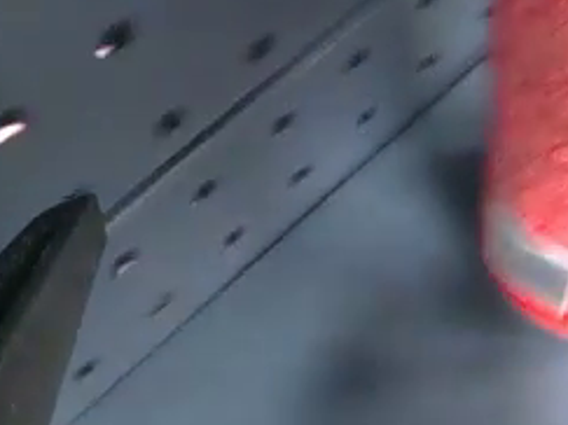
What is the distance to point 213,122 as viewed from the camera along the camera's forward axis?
17.2cm

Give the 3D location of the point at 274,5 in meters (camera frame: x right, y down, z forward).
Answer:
(-0.002, -0.042, 0.160)

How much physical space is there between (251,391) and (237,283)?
31 millimetres

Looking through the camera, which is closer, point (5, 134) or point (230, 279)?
point (5, 134)

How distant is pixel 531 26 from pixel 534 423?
0.10 m

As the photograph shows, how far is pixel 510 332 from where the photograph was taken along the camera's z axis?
0.19m

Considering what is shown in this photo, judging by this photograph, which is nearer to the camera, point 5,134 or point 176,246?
point 5,134

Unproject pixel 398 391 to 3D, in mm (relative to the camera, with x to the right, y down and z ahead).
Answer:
(29, 45, 186)

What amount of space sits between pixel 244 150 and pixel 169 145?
0.02m

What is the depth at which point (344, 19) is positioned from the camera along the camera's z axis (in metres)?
0.18

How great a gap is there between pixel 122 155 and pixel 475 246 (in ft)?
0.32

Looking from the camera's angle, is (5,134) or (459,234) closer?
(5,134)

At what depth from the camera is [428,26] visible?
0.658 ft

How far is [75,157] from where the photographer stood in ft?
0.49

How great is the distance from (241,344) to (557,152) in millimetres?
97

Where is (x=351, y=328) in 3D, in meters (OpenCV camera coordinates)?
(0.018, 0.030, 0.197)

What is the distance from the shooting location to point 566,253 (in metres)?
0.16

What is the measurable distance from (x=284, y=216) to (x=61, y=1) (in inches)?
3.74

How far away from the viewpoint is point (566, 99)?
0.430 ft

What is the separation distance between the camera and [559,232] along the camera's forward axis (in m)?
0.16

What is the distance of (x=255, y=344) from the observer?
0.20 metres
